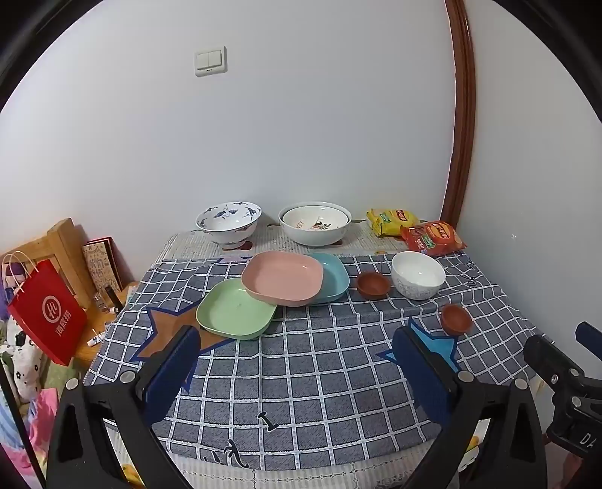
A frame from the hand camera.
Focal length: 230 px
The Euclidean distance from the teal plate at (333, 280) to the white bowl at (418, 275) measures 19.4 centimeters.
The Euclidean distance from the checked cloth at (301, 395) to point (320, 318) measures 13.8 centimeters.
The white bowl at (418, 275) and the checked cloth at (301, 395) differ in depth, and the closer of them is the checked cloth.
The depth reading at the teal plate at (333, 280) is 48.6 centimeters.
